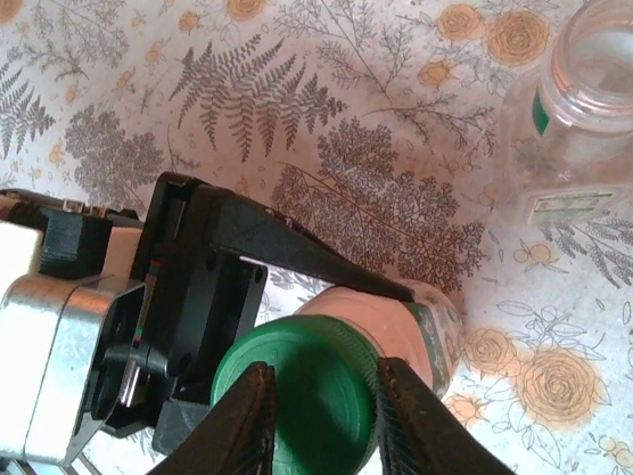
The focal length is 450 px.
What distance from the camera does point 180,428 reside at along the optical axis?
0.153m

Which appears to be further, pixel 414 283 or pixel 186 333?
pixel 414 283

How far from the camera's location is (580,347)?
0.837 feet

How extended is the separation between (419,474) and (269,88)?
1.073 ft

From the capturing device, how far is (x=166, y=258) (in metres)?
0.163

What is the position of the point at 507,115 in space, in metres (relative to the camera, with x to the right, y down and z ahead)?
(0.086, -0.055, 0.198)

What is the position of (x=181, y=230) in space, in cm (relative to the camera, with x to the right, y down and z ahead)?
(-5.0, -0.3, 16.5)

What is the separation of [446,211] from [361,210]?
57 mm

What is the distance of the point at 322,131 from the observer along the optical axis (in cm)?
32.7

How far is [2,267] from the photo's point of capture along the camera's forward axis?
10.7 cm

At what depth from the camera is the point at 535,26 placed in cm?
28.6

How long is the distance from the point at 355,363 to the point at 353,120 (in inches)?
9.90

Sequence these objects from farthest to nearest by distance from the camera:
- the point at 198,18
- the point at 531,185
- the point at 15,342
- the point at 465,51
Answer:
the point at 198,18
the point at 465,51
the point at 531,185
the point at 15,342

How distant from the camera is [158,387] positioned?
0.172m

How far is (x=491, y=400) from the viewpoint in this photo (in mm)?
267

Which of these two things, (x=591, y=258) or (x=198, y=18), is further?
(x=198, y=18)

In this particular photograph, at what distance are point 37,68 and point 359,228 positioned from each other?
0.373 m

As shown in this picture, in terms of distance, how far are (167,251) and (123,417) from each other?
64 millimetres

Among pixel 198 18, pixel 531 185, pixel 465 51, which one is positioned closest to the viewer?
pixel 531 185

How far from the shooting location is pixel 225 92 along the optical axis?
14.16 inches

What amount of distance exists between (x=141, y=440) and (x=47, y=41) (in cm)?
39.0

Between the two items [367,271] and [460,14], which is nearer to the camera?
[367,271]

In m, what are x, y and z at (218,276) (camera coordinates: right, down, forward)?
(-0.039, 0.015, 0.178)
